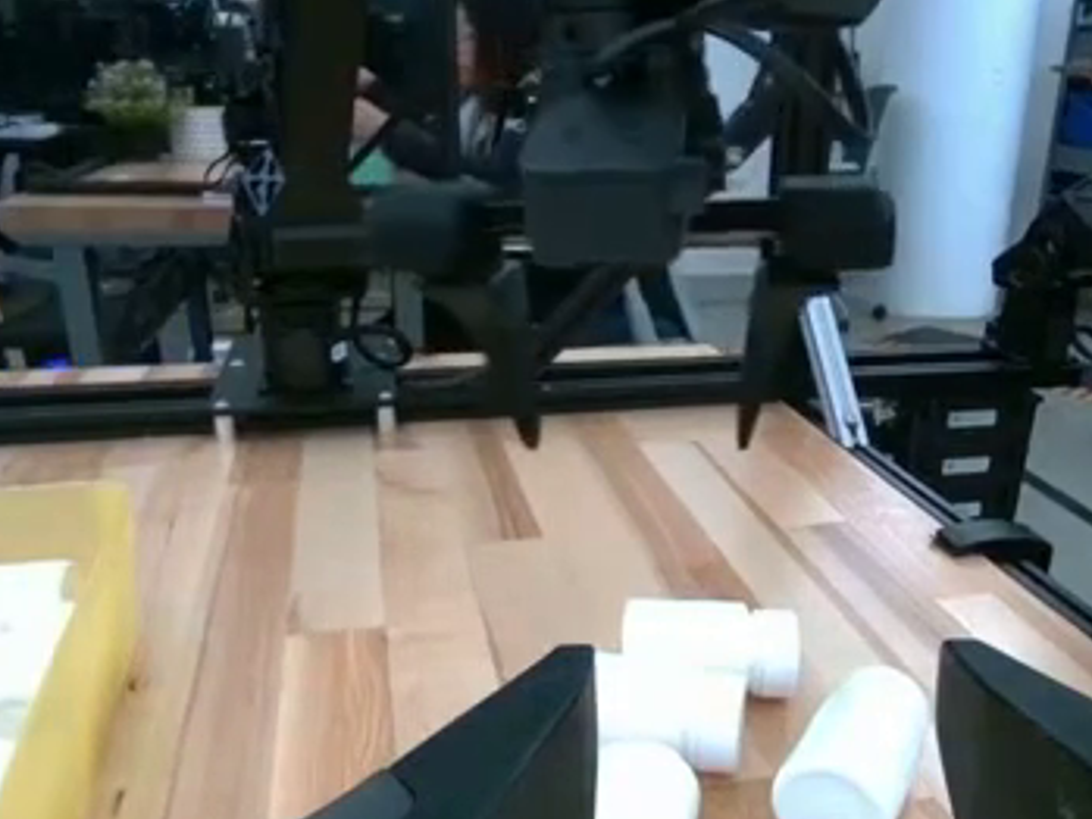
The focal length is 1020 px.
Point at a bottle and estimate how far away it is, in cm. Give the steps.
Location: (689, 633)
Edges: (624, 630), (798, 656)
Size in pixels = sqrt((798 - 624)**2 + (656 - 630)**2) = 176 px
Actual size ~ 7.0 cm
Distance = focal length * actual size / size in pixels = 1020 * 7.0 / 176 = 40.6 cm
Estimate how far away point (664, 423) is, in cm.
75.3
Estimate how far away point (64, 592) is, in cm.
41.5
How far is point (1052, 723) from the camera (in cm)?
8.2
